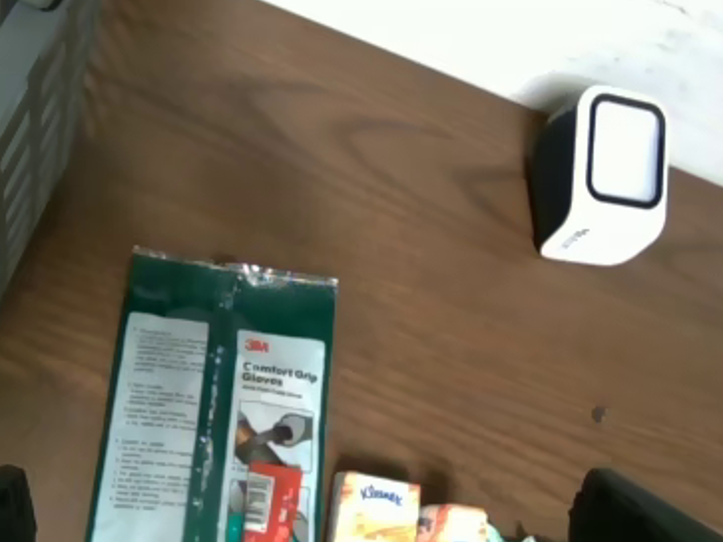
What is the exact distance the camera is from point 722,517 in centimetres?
52.3

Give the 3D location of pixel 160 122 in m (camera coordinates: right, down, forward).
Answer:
(-0.148, -0.109, 0.464)

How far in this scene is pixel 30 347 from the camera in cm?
37.4

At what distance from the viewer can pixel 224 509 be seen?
1.219 ft

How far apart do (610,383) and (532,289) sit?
0.10m

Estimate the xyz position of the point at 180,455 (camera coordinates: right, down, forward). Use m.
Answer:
(-0.108, 0.109, 0.374)

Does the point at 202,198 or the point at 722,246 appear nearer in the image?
the point at 202,198

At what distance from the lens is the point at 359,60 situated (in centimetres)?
55.8

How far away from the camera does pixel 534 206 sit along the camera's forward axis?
568 millimetres

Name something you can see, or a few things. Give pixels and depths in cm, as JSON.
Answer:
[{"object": "package", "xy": [224, 453], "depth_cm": 38.4}, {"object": "scanner", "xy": [606, 176], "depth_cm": 51.3}]

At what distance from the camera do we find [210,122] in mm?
480

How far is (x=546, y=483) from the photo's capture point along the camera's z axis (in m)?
0.48

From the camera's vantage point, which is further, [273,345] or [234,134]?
[234,134]

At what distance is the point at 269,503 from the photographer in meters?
0.38

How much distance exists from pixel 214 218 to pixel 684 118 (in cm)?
42.8

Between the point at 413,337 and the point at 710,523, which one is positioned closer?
the point at 413,337

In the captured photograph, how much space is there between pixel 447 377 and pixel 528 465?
85mm

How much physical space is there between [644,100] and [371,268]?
0.835 feet
